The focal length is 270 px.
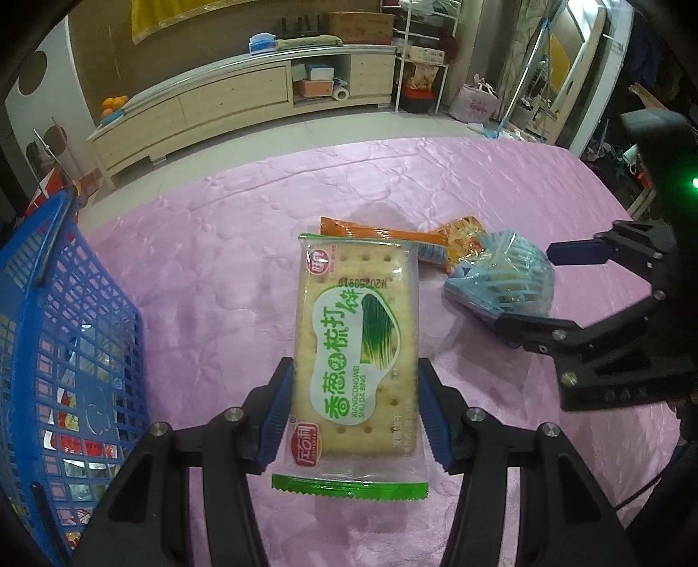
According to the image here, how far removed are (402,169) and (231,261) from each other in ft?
0.680

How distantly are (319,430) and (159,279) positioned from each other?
0.218 metres

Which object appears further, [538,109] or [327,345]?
[538,109]

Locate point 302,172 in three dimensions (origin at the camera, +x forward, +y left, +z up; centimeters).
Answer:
(27.4, 5.6, 13.5)

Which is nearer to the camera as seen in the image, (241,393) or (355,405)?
(355,405)

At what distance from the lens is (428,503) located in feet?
0.443

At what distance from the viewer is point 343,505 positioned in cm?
13.6

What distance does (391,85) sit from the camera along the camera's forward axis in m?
1.140

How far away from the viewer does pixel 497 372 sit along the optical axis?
178 mm

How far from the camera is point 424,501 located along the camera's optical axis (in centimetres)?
13.6

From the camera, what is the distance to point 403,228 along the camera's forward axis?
23.9 cm

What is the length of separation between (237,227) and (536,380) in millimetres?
305

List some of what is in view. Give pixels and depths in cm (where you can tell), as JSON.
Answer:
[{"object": "worktop", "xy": [218, 262], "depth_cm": 22.0}, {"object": "blue plastic lattice basket", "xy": [66, 349]}]

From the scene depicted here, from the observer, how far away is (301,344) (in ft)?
0.386

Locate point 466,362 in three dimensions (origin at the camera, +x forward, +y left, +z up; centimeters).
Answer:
(18.2, -8.5, -5.1)

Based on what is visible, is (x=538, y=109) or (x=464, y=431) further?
(x=538, y=109)

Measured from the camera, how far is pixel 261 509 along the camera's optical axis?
0.130m

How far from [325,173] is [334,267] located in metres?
0.184
